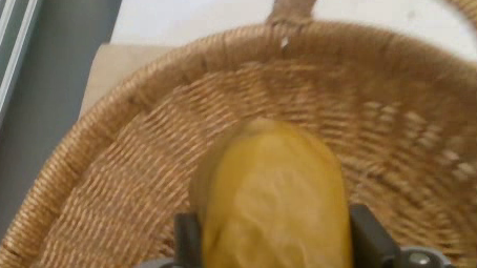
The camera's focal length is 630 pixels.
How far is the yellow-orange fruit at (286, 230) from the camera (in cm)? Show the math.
Physical size: about 3.9 cm
Endpoints: (201, 239), (349, 224)
Size in pixels = sqrt((349 - 201)^2 + (239 - 224)^2) = 149 px
Distance from the camera = focal length * physical size / size in pixels = 630 * 3.9 / 149 = 16.5 cm
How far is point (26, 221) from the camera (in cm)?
32.3
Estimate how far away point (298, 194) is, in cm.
16.8
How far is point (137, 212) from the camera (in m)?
0.36
